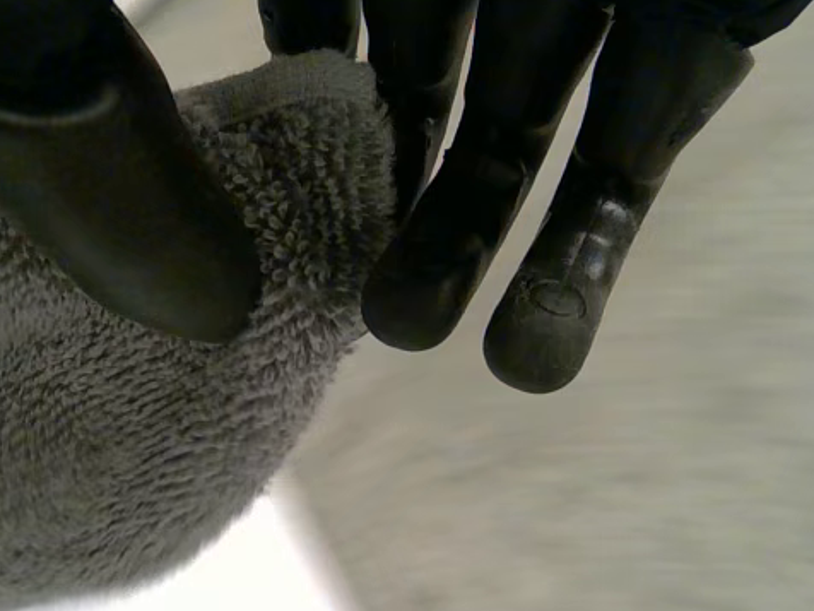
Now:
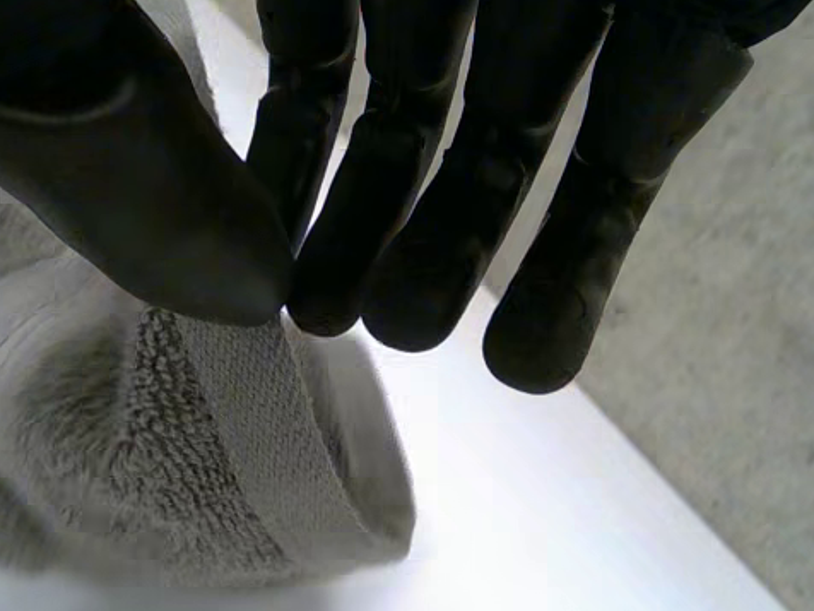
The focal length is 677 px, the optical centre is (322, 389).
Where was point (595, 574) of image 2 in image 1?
out of view
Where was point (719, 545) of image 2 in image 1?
out of view
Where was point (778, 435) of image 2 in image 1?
out of view
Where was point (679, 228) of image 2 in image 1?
[500, 536]
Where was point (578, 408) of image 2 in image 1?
out of view
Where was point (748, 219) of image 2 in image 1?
[560, 547]
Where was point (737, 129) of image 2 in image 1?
[563, 459]
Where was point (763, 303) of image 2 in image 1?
out of view
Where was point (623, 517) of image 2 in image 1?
out of view
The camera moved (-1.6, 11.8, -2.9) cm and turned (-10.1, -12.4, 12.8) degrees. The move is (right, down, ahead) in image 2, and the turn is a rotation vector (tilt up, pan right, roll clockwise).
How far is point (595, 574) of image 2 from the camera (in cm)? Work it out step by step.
In image 1: out of view, so can't triangulate
Depth ≈ 39.4 cm
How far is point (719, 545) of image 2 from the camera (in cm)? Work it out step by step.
In image 1: out of view, so can't triangulate
Depth ≈ 58.6 cm
